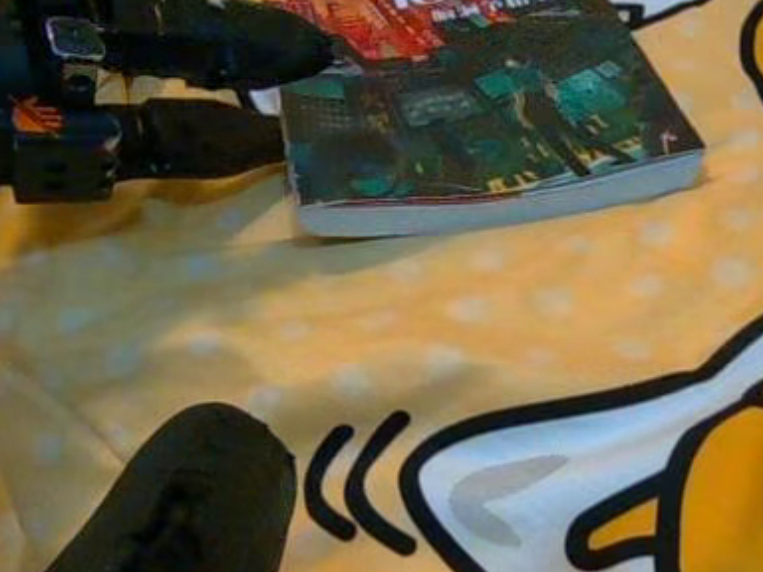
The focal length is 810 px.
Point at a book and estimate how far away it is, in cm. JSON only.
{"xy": [461, 78], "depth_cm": 31.4}
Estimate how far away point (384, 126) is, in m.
0.298
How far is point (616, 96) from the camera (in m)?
0.303
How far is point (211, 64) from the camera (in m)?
0.252
